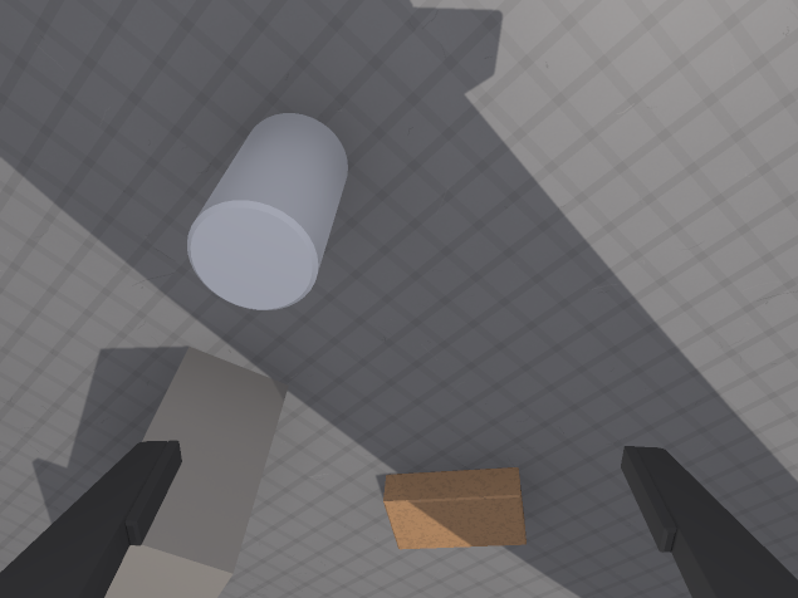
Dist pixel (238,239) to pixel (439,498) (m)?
0.176 metres.
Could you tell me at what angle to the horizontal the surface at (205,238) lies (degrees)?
0 deg.
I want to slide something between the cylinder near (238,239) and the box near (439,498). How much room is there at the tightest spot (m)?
0.145 metres.
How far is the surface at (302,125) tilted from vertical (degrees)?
0 deg.
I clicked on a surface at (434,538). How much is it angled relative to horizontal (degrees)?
0 deg.
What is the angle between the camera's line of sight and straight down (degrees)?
38 deg.
